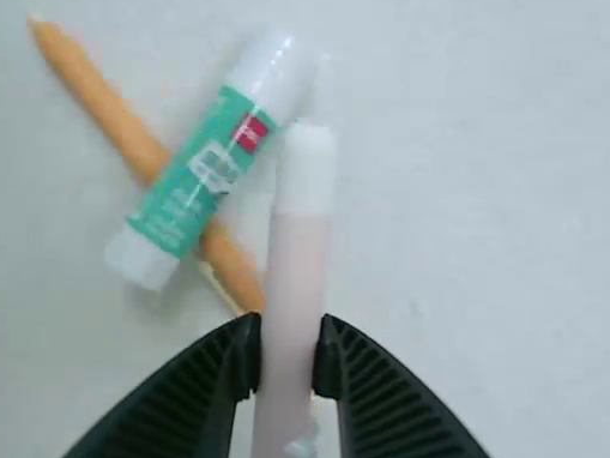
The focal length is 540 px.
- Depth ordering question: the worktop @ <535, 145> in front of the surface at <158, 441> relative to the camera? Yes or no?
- no
